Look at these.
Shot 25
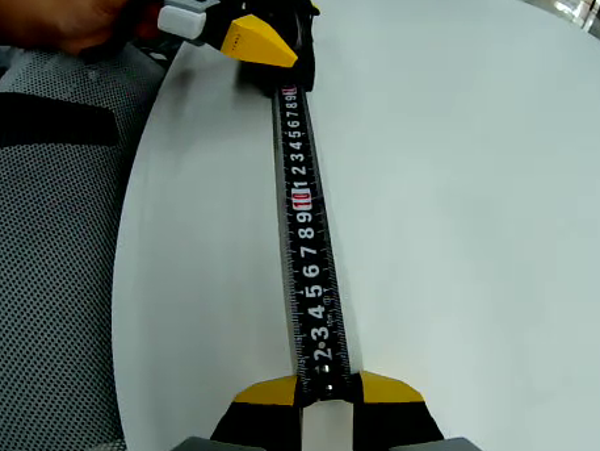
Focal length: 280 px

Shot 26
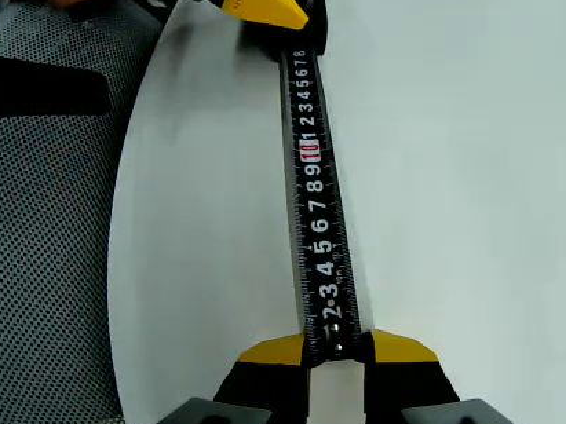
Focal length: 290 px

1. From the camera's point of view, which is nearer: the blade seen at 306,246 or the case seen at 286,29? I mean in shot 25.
the blade
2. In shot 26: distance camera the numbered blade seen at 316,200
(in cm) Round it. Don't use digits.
thirteen centimetres
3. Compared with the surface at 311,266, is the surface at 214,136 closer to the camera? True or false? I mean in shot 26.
false
